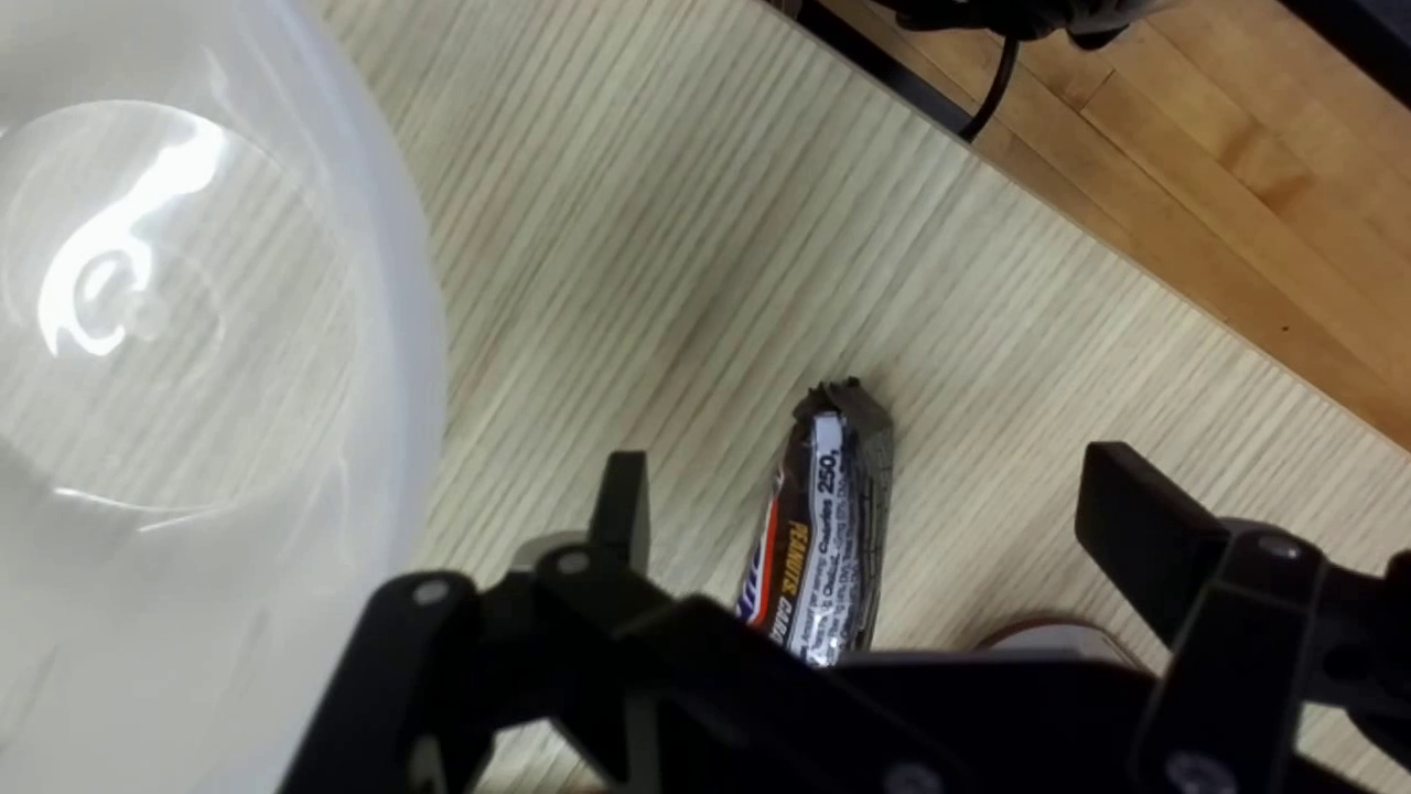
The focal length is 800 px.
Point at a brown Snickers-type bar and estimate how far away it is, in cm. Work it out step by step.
Position in the image: (821, 542)
Endpoints: (767, 508), (886, 531)
Size in the image = √((886 - 767)² + (531 - 508)²) = 121 px
True size ≈ 2.9 cm
Depth = focal length × true size / size in the image = 800 × 2.9 / 121 = 19.2 cm
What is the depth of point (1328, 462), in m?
0.214
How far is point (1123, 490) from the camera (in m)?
0.143
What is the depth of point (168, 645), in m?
0.213
